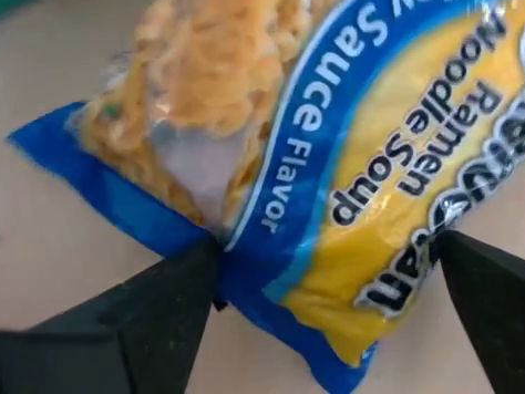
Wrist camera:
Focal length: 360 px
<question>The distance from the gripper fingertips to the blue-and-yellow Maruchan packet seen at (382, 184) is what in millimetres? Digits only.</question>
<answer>32</answer>
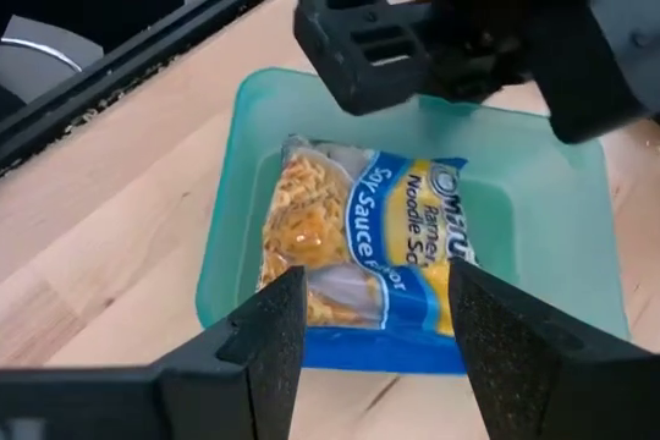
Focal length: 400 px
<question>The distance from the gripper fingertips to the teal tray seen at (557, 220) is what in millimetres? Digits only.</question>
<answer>211</answer>
